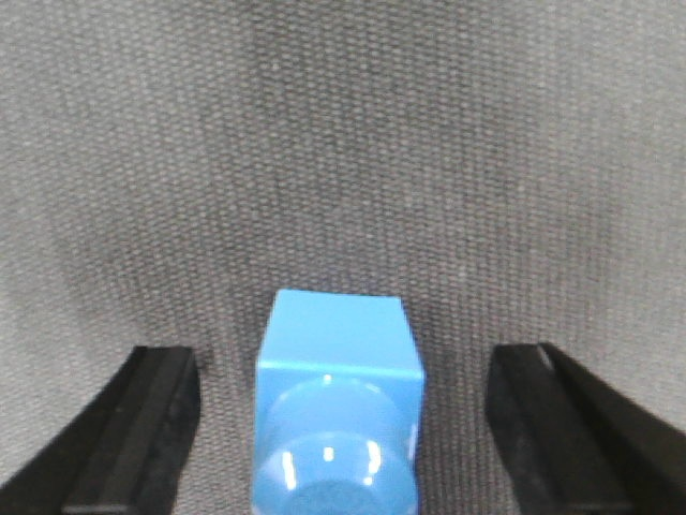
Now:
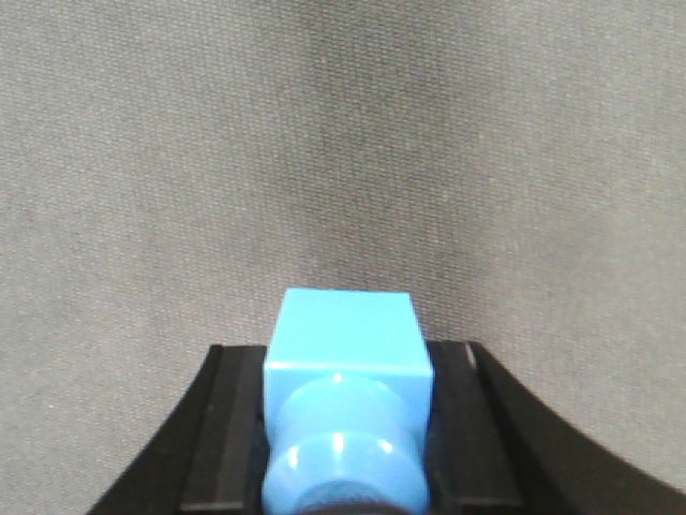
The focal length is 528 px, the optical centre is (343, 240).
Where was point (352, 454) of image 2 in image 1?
moved
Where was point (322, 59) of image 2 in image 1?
[272, 64]
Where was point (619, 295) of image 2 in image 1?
out of view
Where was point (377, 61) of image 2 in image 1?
[363, 69]
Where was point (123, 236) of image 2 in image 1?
out of view
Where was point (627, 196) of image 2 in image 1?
out of view
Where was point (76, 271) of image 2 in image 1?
out of view
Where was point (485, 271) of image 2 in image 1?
hidden
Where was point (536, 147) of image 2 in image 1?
[603, 205]
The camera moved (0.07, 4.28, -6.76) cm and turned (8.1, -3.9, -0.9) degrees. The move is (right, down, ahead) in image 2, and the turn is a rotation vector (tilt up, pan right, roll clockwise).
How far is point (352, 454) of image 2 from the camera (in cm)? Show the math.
Match in image 1: it moved, so can't triangulate
Depth by eye ~ 7.4 cm
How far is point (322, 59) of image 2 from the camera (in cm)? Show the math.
Match in image 1: (272, 64)
Lens distortion: small
Corrected for the turn = (272, 64) rotated by (-8.1, 3.9, 0.9) degrees = (312, 144)
Shift in y = 144 - 59 = 85 px
Pixels from centre = 144 - 240 = -96 px
Depth = (focal length * move down - pixels from centre * move ahead) / shift = (528 * 4.28 - (-96) * (-6.76)) / 85 = (2259.84 - 648.96) / 85 = 1610.88 / 85 = 19.0 cm
